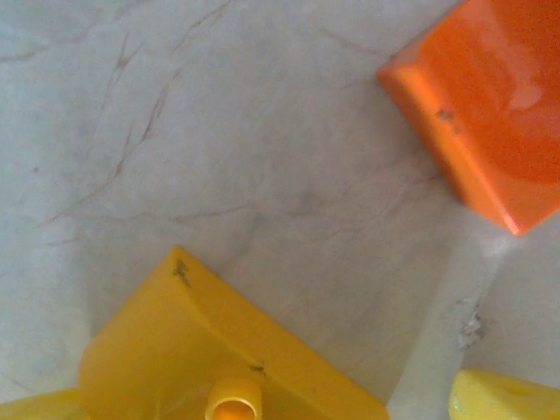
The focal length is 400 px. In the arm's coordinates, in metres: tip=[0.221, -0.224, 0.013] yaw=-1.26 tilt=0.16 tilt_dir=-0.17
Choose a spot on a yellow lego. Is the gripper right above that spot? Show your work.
Yellow lego: at (222, 377)
Going straight down, the gripper lands at: (289, 391)
Gap right in the image ≈ -0.013 m
Gap up in the image ≈ 0.020 m
Image right, in the arm's axes = (cos(yaw), sin(yaw)) = (cos(-1.26), sin(-1.26)) = (0.306, -0.952)
Image up, in the arm's axes = (-sin(yaw), cos(yaw)) = (0.952, 0.306)
Move = gap right * image right + gap up * image up = -0.013 * (0.306, -0.952) + 0.020 * (0.952, 0.306) = (0.015, 0.018) m
Target = tip + move = (0.221, -0.224) + (0.015, 0.018) = (0.236, -0.206) m
Length of the move = sqrt(0.015^2 + 0.018^2) = 0.023 m
Lined up (within 0.02 m)? 0.023 >= 0.02, so no
